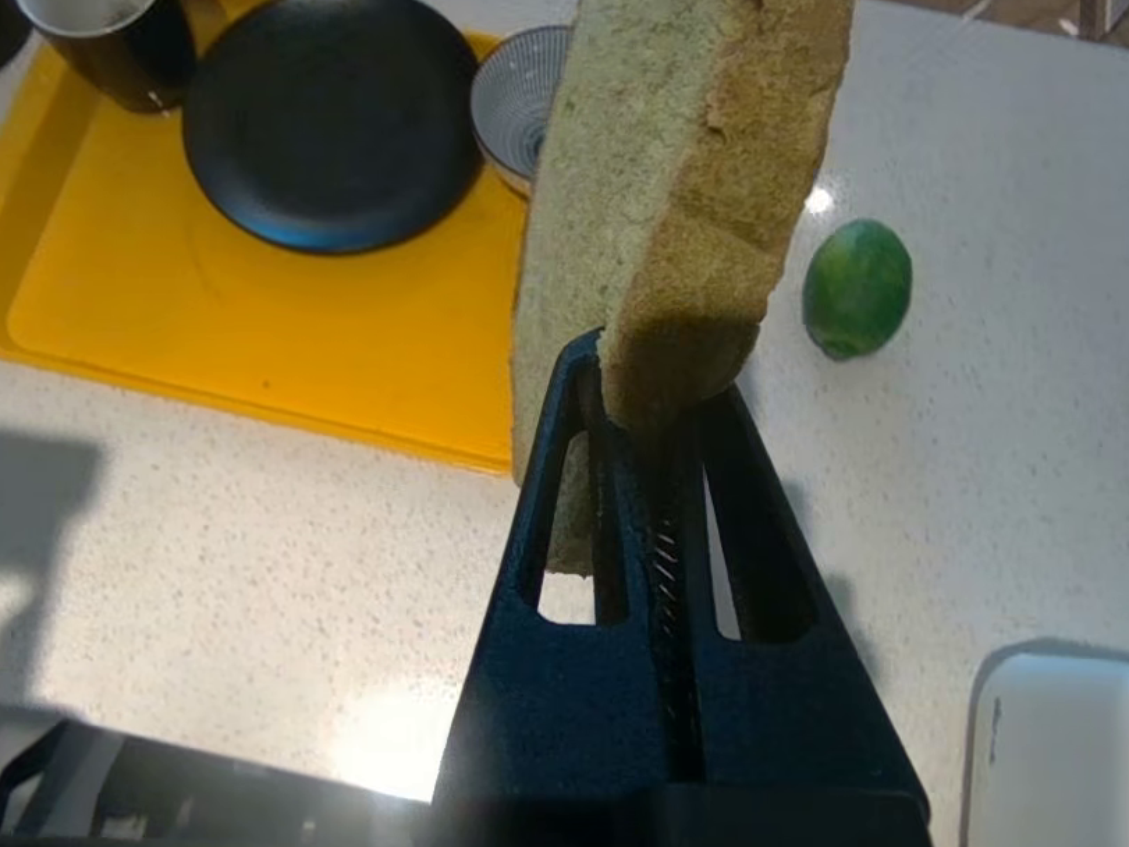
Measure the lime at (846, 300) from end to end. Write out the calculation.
True span ≈ 7.6 cm
Endpoints: (811, 336), (902, 244)
Span in the image = √((902 − 811)² + (336 − 244)²) = 129 px
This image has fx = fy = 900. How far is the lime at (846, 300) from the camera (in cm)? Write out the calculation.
Depth = focal length × true span / span in the image = 900 × 7.6 / 129 = 53.0 cm
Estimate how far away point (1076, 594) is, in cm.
54.5
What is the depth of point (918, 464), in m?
0.56
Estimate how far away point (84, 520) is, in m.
0.54
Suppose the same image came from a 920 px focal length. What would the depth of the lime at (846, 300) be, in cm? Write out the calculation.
Depth = focal length × true span / span in the image = 920 × 7.6 / 129 = 54.2 cm
